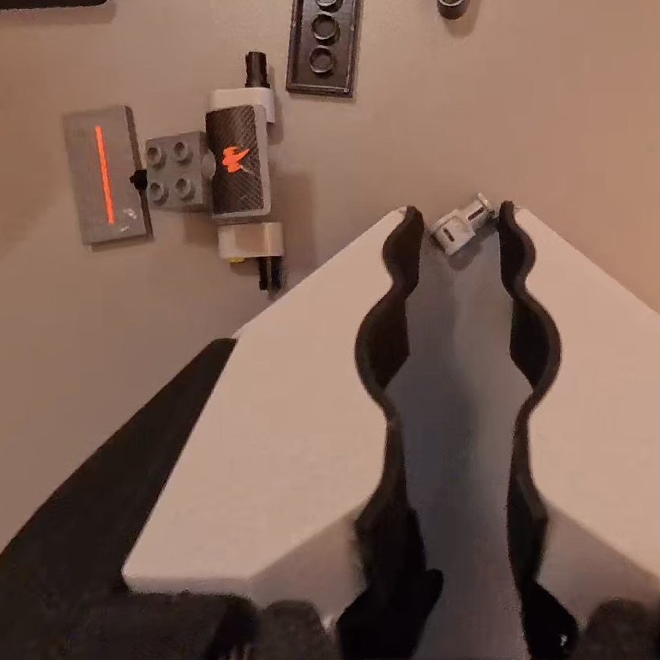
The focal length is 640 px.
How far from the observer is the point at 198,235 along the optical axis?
0.17m

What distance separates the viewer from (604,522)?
6.5cm

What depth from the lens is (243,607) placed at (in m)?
0.07

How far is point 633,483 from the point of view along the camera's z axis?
2.71 inches

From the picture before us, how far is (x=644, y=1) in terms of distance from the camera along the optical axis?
13.5 cm

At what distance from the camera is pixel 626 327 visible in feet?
0.29

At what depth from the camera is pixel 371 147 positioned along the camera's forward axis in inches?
6.09

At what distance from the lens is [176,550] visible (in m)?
0.07

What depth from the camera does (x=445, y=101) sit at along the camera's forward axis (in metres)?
0.15
